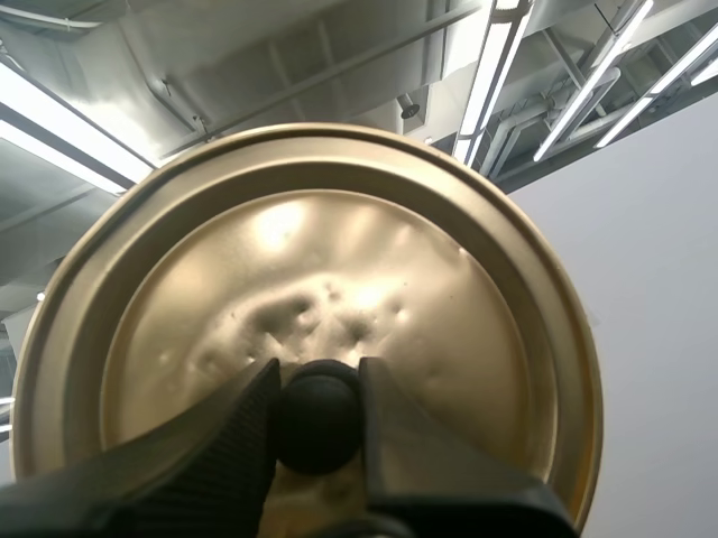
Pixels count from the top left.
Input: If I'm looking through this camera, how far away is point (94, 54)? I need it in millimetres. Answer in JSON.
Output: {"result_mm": 1697}
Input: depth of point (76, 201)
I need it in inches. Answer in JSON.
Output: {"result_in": 99.9}
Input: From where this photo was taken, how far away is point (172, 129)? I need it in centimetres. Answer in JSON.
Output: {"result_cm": 207.5}
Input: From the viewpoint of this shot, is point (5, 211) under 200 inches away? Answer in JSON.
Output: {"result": true}
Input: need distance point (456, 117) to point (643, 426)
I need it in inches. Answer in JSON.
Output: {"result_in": 118.3}
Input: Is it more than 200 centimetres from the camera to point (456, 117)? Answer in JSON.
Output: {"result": true}
